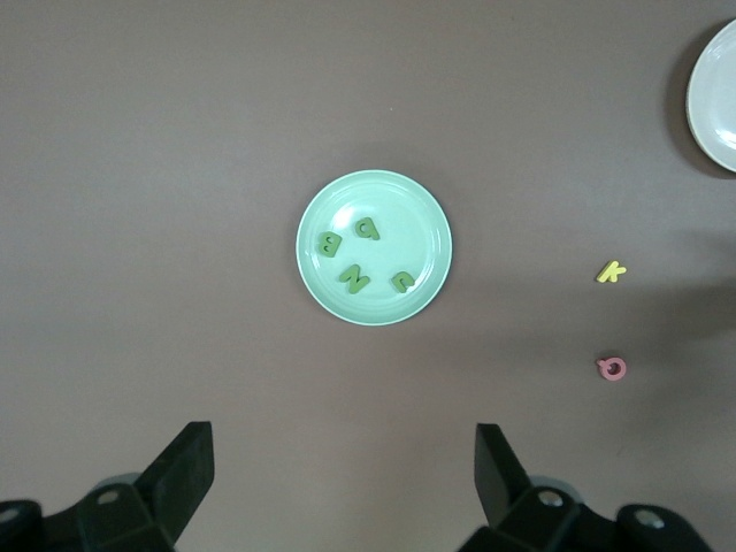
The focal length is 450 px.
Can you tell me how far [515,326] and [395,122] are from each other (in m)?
0.32

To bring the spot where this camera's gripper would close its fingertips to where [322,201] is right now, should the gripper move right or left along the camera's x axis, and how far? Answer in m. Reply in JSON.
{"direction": "left", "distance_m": 0.053}

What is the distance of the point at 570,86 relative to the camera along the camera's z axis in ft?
1.85

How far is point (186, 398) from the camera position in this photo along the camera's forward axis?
62.9 centimetres

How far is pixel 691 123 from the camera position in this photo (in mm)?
551

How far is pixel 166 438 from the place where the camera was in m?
0.64

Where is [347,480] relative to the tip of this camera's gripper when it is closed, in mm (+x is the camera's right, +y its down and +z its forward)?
(-24, 226, 477)

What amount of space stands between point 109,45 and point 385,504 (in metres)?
0.73

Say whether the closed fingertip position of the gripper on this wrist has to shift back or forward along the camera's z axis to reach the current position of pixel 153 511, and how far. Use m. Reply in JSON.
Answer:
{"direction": "back", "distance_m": 0.052}

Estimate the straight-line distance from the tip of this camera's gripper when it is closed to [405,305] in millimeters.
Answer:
430

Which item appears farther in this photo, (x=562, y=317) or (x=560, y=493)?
(x=562, y=317)

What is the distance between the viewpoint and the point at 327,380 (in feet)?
2.04

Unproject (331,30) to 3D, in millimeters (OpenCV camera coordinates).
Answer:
(-51, -317, 561)

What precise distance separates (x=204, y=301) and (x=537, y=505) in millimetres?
575

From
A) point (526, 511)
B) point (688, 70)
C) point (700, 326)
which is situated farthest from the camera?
point (700, 326)

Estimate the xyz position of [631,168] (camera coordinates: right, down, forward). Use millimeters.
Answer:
(339, -147, 577)

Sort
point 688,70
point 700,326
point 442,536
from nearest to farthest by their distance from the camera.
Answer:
point 688,70, point 700,326, point 442,536

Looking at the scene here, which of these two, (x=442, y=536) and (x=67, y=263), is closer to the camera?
(x=67, y=263)

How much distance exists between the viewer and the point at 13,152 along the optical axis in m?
0.59

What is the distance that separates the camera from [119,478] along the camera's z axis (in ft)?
2.13

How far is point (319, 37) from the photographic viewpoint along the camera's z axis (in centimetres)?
56.2

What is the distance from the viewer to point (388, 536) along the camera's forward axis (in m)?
0.65

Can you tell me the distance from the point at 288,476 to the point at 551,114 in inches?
24.17

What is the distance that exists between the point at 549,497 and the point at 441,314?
1.660 feet

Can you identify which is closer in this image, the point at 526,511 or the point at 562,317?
the point at 526,511

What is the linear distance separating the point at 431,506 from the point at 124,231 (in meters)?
0.58

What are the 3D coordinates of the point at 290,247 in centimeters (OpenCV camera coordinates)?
(-10.9, -4.4, 59.9)
